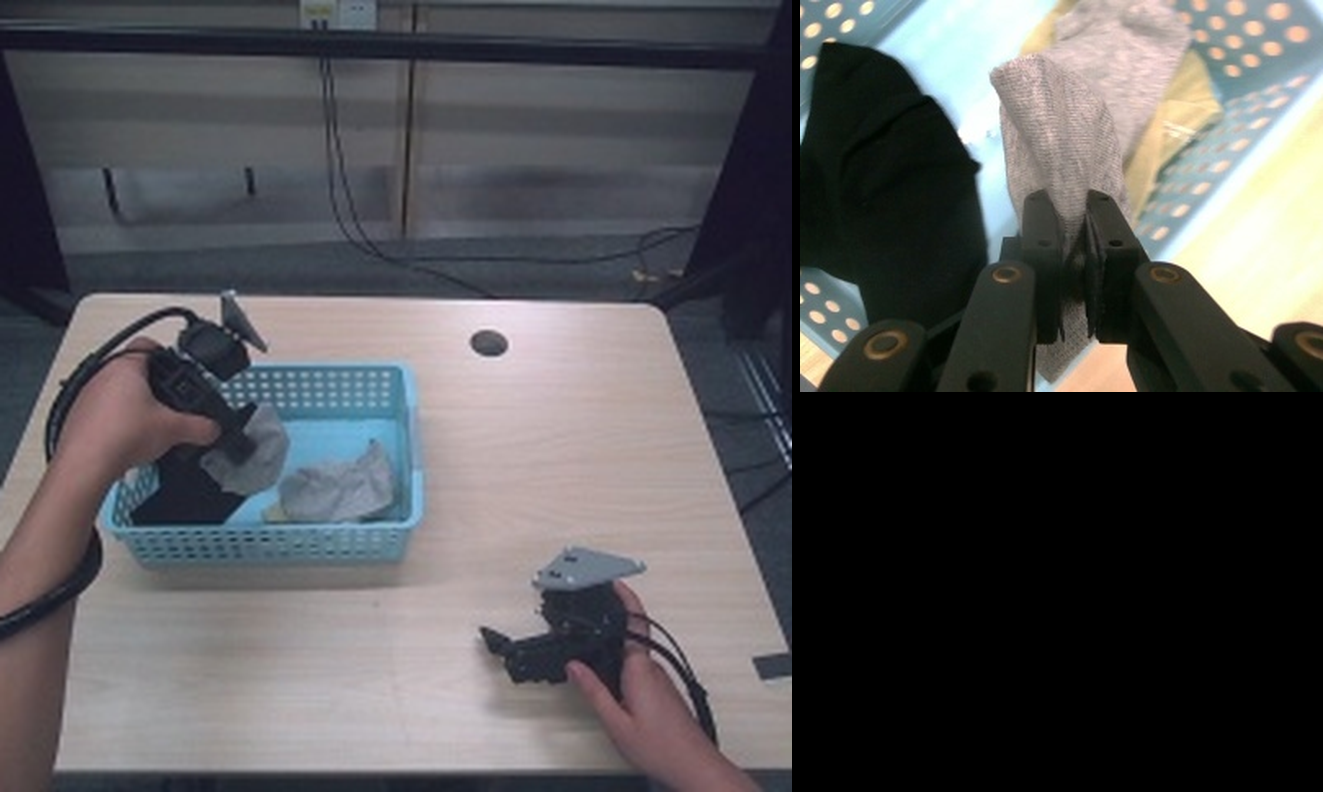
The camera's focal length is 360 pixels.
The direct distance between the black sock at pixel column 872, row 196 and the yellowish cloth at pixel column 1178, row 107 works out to 18.8 cm.
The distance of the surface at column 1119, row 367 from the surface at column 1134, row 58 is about 20.3 cm.
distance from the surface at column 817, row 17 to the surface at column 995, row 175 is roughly 12.6 cm
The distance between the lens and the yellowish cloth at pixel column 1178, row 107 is 21.9 cm.
